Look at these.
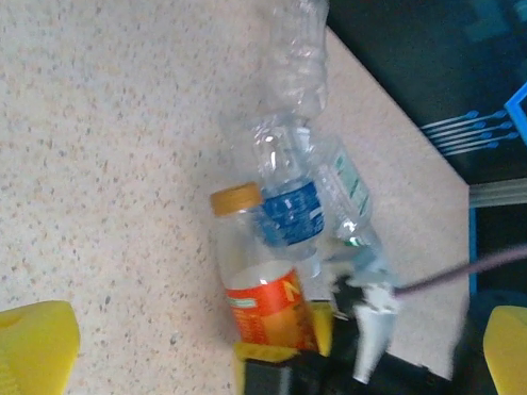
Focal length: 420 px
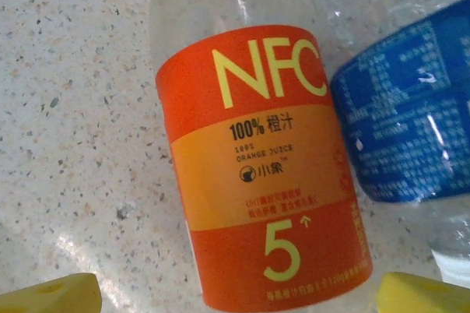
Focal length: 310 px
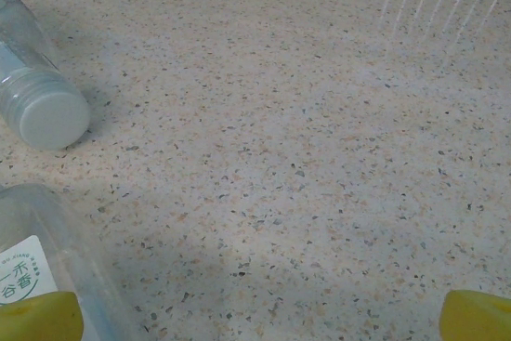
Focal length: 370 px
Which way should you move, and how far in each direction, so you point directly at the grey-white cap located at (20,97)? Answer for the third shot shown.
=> Go 12.3 cm to the left and 2.6 cm up.
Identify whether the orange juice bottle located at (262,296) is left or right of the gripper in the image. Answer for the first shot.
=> Left, judging by the image.
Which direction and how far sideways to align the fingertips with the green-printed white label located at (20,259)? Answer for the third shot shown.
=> Should be 7.9 cm to the left.
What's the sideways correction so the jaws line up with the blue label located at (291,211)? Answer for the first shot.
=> Something like 0.9 cm to the right.
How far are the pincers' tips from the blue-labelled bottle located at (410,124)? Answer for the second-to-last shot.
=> About 6.7 cm.
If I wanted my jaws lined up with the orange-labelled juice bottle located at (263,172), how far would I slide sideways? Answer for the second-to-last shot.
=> I'd say 0.7 cm to the right.
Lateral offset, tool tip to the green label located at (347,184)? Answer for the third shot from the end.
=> Close to 6.8 cm to the right.
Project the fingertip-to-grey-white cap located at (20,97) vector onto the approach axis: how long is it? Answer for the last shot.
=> Roughly 11.6 cm ahead of the tips.
